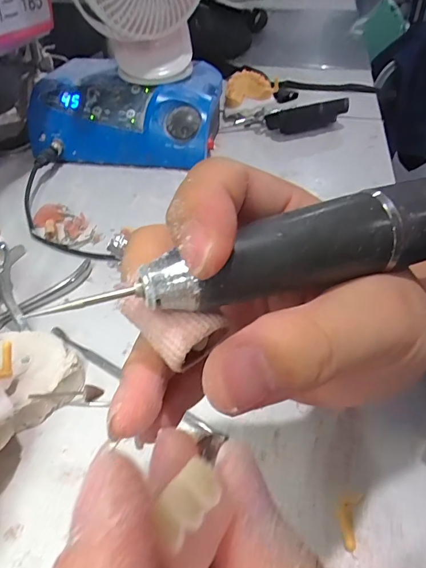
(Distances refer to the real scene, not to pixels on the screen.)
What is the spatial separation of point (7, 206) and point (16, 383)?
0.292m

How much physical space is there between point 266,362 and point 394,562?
0.550 feet

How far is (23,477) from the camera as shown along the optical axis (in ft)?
0.754

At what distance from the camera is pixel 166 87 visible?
50.9 cm

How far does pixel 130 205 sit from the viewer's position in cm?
45.0

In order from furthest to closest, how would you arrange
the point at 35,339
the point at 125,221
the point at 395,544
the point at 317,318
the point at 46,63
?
the point at 46,63, the point at 125,221, the point at 35,339, the point at 395,544, the point at 317,318

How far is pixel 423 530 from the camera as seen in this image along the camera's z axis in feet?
0.671

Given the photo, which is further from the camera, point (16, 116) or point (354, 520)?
point (16, 116)

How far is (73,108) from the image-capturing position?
0.509 m

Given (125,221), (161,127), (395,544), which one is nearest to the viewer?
(395,544)

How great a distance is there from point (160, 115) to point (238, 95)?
0.184 metres

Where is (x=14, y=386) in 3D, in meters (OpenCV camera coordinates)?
(-0.128, 0.066, 0.262)

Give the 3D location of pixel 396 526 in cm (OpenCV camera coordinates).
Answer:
(9.3, 12.3, 20.6)

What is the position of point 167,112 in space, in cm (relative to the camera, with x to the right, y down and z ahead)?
(-5.6, -20.8, 49.5)

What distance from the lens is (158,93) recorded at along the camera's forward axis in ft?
1.643

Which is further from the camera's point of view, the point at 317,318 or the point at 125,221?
the point at 125,221

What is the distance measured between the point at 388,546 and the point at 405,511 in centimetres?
2.2

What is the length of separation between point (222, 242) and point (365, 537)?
0.188m

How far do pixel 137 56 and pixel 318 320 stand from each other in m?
0.528

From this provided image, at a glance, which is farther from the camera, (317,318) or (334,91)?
(334,91)

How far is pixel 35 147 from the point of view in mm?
528

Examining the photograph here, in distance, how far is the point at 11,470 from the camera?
9.19 inches

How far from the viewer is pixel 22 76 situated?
639 millimetres
